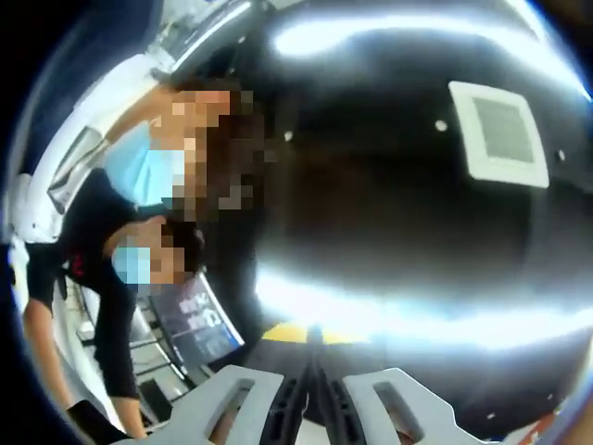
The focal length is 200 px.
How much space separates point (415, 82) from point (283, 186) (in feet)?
5.73

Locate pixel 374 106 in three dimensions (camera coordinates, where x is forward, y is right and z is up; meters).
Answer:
(1.482, 0.604, 1.163)

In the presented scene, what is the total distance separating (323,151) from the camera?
1815mm

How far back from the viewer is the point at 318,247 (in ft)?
6.43

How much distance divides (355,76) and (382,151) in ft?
2.72

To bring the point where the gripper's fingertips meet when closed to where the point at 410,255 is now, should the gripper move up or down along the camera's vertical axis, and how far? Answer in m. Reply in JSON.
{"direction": "down", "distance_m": 0.154}

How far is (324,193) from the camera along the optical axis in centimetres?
187.7

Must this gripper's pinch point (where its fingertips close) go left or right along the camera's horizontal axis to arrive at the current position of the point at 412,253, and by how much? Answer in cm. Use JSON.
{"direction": "right", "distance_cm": 88.8}

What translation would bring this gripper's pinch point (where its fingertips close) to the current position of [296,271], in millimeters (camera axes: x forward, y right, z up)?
(1934, -145, -367)

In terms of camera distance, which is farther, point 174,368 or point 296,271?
point 174,368

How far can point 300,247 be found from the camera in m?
2.05

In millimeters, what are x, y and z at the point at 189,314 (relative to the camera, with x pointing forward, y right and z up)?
(725, -555, -384)

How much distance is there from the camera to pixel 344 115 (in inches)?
64.60

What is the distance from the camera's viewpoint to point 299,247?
205.5cm

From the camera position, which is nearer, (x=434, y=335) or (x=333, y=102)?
(x=434, y=335)

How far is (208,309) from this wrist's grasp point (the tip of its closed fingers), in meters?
0.91

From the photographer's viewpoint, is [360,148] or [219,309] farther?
[360,148]

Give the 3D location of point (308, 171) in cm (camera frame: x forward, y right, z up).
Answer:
(192.3, -1.5, 61.1)

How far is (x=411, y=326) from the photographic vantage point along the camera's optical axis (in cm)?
145.8

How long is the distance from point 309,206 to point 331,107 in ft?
3.46

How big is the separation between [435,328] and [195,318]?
1.85 metres

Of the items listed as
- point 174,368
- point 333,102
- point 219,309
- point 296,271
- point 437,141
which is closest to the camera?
point 219,309

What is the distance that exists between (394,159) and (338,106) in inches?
30.00

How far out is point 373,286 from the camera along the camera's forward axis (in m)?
1.71

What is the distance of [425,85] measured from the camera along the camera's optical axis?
1.16 meters

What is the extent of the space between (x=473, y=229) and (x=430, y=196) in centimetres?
50.0

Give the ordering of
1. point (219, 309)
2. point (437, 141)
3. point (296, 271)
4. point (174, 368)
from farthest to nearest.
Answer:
1. point (174, 368)
2. point (296, 271)
3. point (437, 141)
4. point (219, 309)
